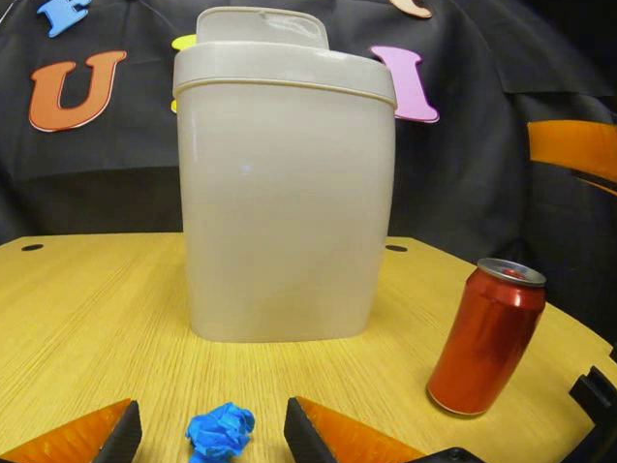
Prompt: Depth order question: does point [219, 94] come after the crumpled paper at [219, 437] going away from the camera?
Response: yes

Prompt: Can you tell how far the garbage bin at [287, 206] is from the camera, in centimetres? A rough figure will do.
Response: 24 cm

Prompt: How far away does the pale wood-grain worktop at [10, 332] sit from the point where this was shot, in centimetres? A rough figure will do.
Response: 18 cm

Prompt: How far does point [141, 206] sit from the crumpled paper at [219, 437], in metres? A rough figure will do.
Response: 0.69 m

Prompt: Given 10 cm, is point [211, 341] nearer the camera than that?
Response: no

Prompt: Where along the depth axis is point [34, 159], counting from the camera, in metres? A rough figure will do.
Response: 0.57 m

